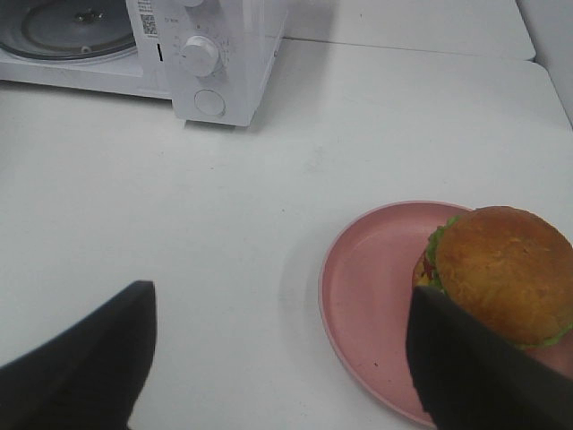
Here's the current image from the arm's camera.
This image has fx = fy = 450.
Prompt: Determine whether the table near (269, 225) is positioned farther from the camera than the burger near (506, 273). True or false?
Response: True.

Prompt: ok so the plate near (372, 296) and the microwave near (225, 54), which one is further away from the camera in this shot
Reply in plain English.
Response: Checking the plate near (372, 296) against the microwave near (225, 54), the farther from the camera turns out to be the microwave.

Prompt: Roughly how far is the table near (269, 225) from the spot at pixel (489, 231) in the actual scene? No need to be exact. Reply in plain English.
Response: The segment joining the table near (269, 225) and the spot at pixel (489, 231) has a length of 20 centimetres.

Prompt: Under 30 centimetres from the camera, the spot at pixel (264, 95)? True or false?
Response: False.

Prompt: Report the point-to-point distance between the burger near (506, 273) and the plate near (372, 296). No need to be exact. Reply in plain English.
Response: Taking depth into account, the burger near (506, 273) and the plate near (372, 296) are 12 centimetres apart.

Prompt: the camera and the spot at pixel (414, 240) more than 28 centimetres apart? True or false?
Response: True.

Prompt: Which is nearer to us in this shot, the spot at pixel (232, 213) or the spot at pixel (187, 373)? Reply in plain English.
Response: The spot at pixel (232, 213) and the spot at pixel (187, 373) differ in depth, and the closer of them is the spot at pixel (187, 373).

